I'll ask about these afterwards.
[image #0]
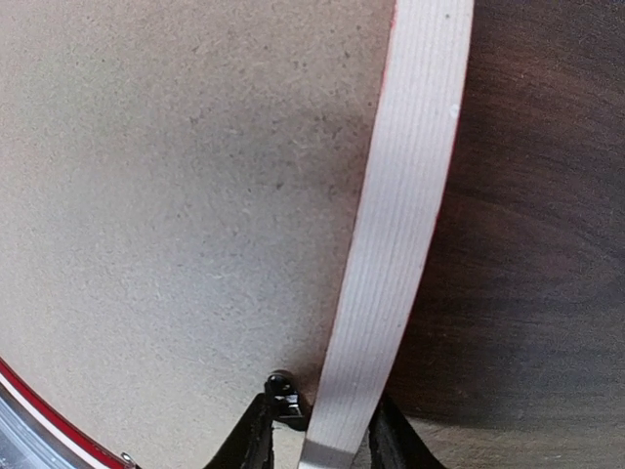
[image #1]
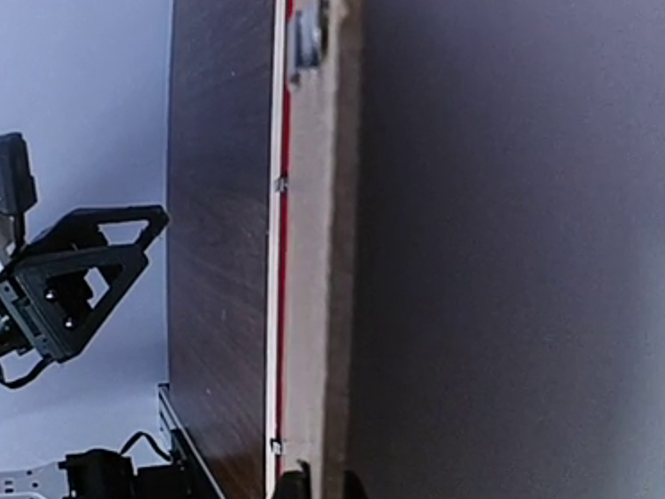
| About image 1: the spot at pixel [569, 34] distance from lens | 17.1 cm |
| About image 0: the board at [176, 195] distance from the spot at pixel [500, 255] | 8.9 cm |
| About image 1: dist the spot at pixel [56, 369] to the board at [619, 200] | 78.4 cm |
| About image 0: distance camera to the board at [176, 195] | 8.6 cm |
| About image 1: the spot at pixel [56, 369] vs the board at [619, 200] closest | the board at [619, 200] |
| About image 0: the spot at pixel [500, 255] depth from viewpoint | 7.7 cm |
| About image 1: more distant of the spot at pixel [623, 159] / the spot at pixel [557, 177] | the spot at pixel [557, 177] |
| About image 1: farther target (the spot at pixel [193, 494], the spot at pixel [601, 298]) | the spot at pixel [193, 494] |
